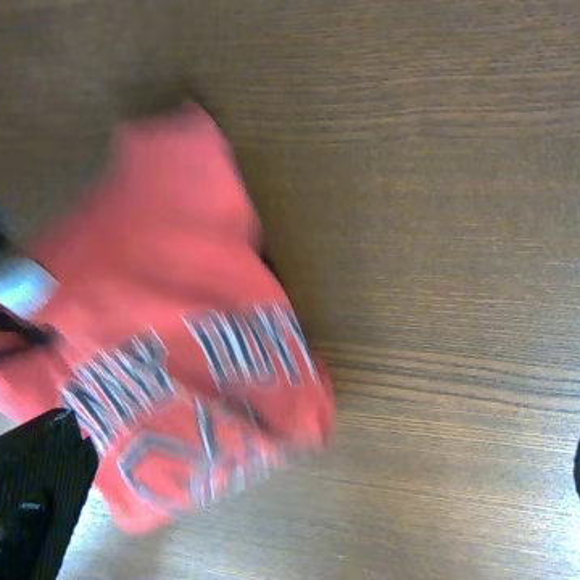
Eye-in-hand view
Distance from the claw tips to the cloth at (x=184, y=371) is estimated at 0.240 m.
